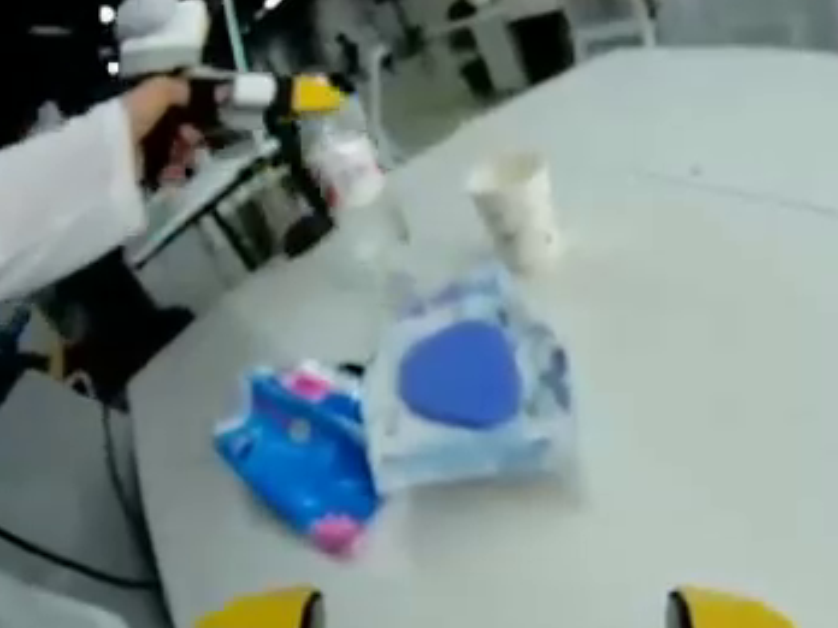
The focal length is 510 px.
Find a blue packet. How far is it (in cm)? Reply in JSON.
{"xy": [302, 451], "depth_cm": 30.2}
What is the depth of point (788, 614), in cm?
16.8
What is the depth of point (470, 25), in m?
3.58
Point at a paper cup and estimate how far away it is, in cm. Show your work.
Location: (516, 208)
Endpoints: (488, 225), (552, 204)
Apparent size = √((552 − 488)² + (225 − 204)²) = 67 px
Actual size ≈ 5.3 cm
Depth = focal length × actual size ÷ apparent size = 510 × 5.3 ÷ 67 = 40.3 cm
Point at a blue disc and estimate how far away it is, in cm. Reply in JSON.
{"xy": [465, 381], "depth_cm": 31.7}
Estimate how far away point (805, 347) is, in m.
0.26
